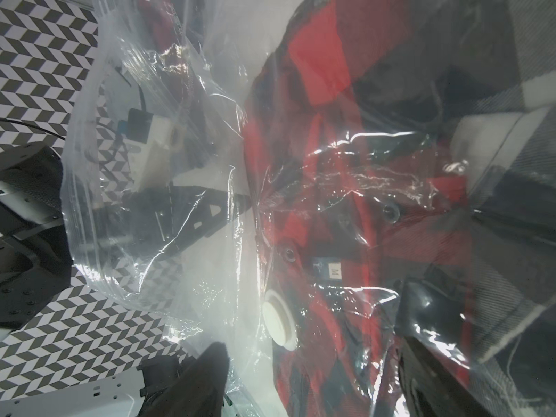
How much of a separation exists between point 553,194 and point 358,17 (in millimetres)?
111

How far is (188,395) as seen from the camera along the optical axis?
0.212 feet

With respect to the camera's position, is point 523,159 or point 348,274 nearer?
point 523,159

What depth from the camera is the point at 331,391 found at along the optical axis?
0.564 feet

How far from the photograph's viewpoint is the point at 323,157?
14.6cm

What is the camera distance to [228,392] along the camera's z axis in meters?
0.363

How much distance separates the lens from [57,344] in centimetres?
61.0

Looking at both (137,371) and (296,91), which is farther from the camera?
(137,371)

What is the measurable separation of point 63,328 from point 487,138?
2.860ft

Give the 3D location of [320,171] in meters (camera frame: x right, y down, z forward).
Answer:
(0.028, -0.022, 0.150)

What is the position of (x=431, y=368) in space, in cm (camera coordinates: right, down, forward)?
(4.7, 4.6, 6.9)

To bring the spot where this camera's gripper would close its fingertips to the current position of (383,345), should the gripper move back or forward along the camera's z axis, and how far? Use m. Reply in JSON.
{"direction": "forward", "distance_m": 0.047}

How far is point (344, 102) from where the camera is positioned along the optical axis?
0.413ft

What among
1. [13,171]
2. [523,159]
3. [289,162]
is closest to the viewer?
[523,159]

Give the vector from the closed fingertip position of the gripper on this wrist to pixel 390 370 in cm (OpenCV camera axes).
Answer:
(5.9, 3.8, 4.3)

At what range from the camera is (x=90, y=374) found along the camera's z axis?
0.678 metres

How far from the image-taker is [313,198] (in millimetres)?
160

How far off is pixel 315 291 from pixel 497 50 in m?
0.157

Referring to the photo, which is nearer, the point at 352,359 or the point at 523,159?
the point at 523,159

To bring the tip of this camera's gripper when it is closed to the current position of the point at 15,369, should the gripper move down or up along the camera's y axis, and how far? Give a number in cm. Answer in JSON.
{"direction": "down", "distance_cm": 30.2}

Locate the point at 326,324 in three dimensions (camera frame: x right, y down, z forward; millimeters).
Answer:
(36, 81, 172)

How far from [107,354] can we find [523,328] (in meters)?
0.920

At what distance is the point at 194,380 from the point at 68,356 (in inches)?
32.84

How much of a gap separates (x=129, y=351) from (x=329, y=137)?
89.8 centimetres

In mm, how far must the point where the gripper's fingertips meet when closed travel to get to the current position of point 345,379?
99

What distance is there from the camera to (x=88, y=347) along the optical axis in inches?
25.90

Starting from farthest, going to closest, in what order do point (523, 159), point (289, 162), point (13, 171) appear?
point (13, 171) → point (289, 162) → point (523, 159)
